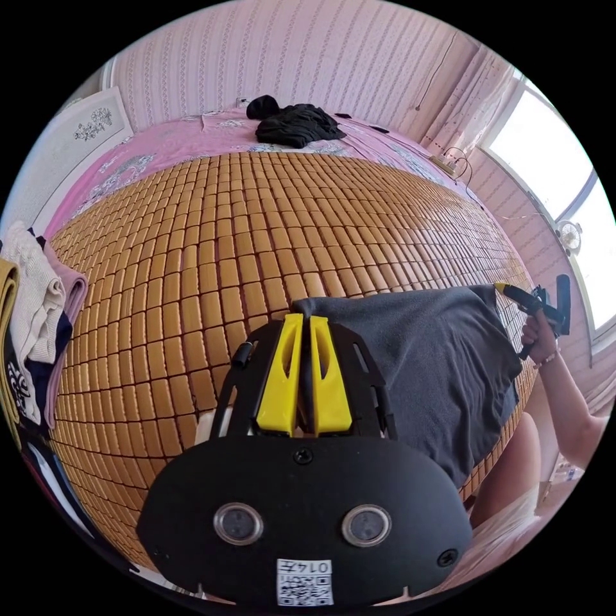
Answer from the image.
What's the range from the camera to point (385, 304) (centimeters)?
21.7 cm.

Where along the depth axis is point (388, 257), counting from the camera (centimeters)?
26.0 cm.

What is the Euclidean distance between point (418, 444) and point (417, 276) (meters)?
0.246 m.

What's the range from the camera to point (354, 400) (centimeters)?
6.8 cm.

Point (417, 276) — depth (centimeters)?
26.4 cm.

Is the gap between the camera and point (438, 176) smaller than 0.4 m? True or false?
False.

